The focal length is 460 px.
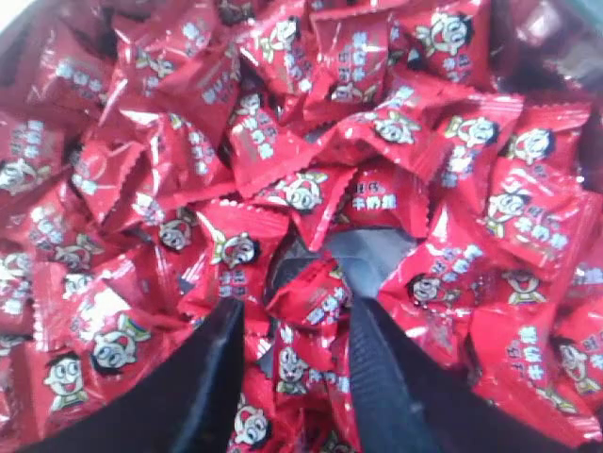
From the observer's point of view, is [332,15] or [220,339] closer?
[220,339]

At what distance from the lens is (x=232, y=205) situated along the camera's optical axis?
148mm

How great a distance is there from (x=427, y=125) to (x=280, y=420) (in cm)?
10.1

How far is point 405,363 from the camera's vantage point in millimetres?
84

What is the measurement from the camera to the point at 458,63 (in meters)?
0.15

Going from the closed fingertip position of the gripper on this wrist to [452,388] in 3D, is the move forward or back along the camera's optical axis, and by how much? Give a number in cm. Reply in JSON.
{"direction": "back", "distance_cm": 4.4}

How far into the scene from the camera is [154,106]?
0.15m

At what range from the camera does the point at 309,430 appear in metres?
0.14

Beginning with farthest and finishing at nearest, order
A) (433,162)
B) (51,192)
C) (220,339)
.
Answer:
1. (51,192)
2. (433,162)
3. (220,339)

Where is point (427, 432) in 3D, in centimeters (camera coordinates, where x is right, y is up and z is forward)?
(1.7, -3.0, 6.3)

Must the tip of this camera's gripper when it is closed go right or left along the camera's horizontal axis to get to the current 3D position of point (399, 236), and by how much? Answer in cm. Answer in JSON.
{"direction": "right", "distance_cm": 3.4}

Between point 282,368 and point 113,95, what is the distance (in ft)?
0.34

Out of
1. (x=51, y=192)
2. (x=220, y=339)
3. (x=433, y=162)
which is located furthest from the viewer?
(x=51, y=192)

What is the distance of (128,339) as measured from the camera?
0.13 metres

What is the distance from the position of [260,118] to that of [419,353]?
95 mm

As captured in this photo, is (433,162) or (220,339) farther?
(433,162)

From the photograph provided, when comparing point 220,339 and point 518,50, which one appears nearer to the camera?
point 220,339

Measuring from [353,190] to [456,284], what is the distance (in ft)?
0.14

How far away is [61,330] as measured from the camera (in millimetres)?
140

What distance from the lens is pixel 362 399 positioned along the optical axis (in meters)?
0.10

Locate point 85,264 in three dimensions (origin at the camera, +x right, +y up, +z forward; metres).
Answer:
(-0.072, -0.019, 0.157)

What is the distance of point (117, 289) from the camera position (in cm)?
14.1

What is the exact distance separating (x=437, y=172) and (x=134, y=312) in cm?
10.0

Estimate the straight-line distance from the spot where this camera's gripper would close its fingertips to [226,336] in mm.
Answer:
31

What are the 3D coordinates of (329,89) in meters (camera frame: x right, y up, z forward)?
(0.010, 0.038, 0.151)

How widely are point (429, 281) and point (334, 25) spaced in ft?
0.27

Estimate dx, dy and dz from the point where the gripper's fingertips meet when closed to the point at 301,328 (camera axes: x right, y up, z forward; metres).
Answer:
(0.001, -0.007, 0.028)
